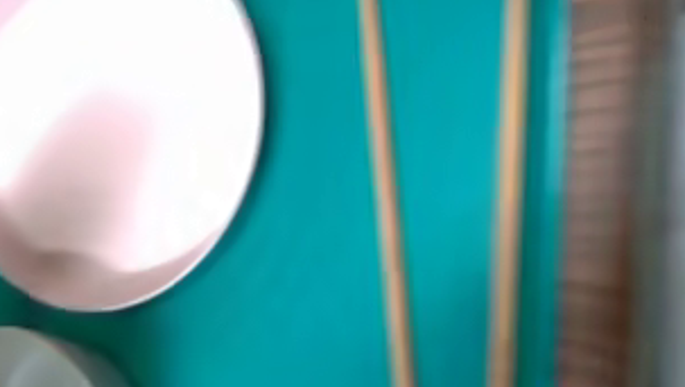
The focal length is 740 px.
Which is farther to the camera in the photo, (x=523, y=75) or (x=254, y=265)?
(x=254, y=265)

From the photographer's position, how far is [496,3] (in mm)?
301

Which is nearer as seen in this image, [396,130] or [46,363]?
[396,130]

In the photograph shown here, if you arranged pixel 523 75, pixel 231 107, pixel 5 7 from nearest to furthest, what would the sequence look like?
1. pixel 523 75
2. pixel 231 107
3. pixel 5 7

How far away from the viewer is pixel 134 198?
34.6 centimetres

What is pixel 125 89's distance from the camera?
0.350 m

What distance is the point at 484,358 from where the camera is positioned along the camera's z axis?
0.974ft

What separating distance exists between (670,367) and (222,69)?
0.208m

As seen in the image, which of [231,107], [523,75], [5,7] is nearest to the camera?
[523,75]

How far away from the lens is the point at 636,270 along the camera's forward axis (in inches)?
11.18

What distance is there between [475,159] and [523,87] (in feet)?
0.106

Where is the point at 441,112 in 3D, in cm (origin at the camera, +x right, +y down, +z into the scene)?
(3.8, -3.3, 30.6)

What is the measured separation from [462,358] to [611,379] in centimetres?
5.1

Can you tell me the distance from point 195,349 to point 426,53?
0.547ft

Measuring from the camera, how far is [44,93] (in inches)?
14.39

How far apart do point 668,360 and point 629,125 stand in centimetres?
9.3

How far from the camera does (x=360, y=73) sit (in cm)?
31.7

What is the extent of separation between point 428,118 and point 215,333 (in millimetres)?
134

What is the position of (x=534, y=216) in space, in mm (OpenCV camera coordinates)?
(68, 8, 288)

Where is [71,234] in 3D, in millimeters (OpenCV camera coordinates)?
(-137, 21, 356)

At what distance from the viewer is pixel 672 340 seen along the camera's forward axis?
0.228 m

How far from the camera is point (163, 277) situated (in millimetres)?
329
